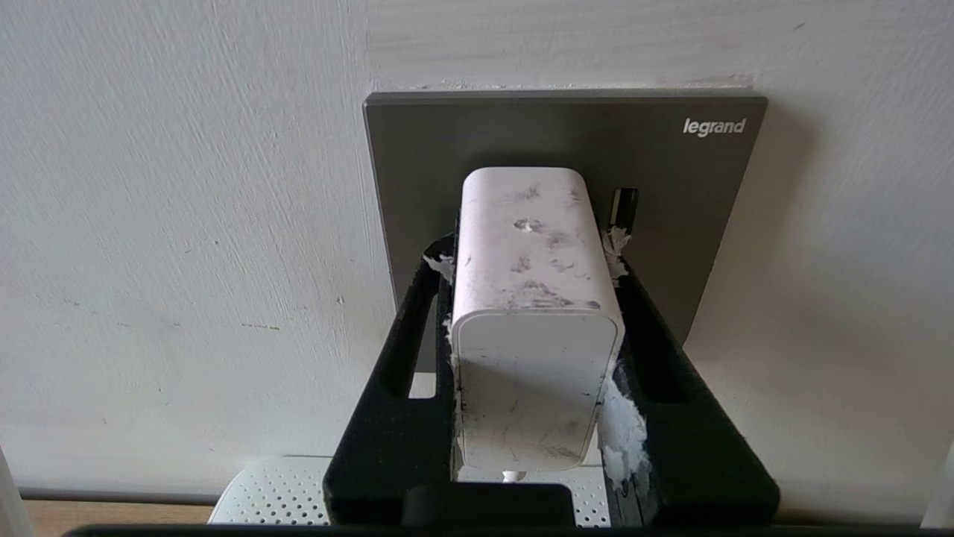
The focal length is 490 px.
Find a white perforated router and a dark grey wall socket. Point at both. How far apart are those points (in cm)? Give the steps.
White perforated router: pixel (538, 319), depth ≈ 8.2 cm
Dark grey wall socket: pixel (660, 142), depth ≈ 10.6 cm
Offset in the image plane ≈ 4.7 cm
Depth offset = 10.6 - 8.2 = 2.4 cm
Total distance = √(offset in the image plane² + depth offset²) = √(4.7² + 2.4²) = 5.3 cm
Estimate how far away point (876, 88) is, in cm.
10.5
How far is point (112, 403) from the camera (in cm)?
18.5
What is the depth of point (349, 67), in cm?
10.8
